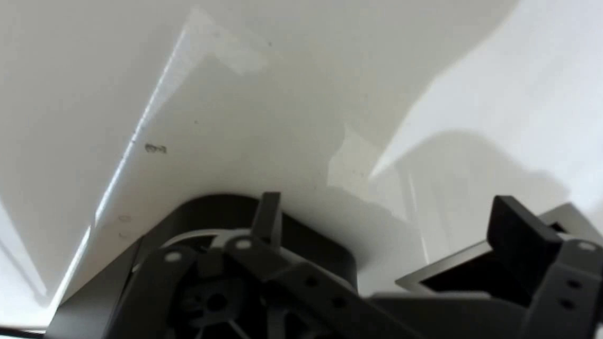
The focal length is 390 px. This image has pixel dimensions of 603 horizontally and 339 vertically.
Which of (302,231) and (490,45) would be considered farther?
(302,231)

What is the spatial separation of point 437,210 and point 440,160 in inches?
2.41

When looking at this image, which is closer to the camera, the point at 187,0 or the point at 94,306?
the point at 187,0

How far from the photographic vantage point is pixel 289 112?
262 millimetres

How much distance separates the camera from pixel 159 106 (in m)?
0.262

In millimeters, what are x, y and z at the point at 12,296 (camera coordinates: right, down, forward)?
(-340, 150, 469)

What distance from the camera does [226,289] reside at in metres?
0.115

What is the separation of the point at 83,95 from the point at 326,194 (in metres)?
0.188

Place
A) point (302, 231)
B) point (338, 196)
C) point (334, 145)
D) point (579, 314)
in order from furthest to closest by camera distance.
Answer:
1. point (302, 231)
2. point (338, 196)
3. point (334, 145)
4. point (579, 314)

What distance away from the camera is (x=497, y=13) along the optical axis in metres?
0.208

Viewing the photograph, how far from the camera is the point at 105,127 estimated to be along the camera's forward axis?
0.907ft

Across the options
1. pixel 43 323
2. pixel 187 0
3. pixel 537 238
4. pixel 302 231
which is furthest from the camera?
pixel 43 323

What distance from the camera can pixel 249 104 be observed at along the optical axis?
258 mm

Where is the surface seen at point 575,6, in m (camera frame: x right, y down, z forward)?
(0.146, -0.087, 0.203)

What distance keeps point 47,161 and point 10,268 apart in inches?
7.83

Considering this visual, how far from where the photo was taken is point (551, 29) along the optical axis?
21.2 cm

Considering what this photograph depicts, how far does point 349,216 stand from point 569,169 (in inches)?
6.85

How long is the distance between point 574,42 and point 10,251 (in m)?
0.505

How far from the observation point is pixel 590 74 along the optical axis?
0.761 ft

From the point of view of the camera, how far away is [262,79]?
9.62 inches

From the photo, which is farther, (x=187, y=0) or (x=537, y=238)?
(x=187, y=0)

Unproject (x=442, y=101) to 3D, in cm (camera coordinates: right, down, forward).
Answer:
(9.2, -4.5, 25.2)

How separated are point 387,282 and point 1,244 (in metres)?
0.390
